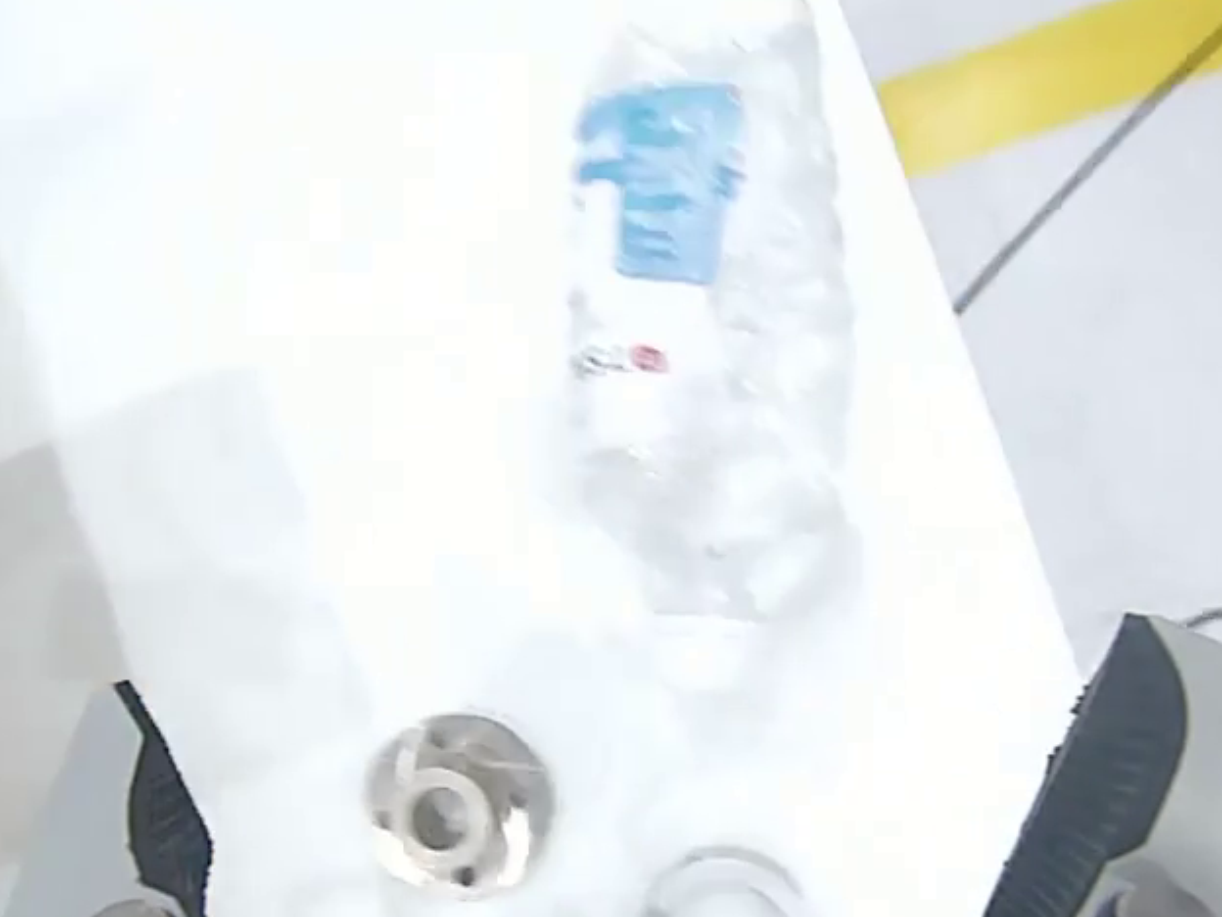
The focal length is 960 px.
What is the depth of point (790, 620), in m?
0.287
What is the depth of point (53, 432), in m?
0.307
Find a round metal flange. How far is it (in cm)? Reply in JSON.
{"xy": [455, 790], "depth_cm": 27.7}
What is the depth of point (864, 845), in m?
0.288
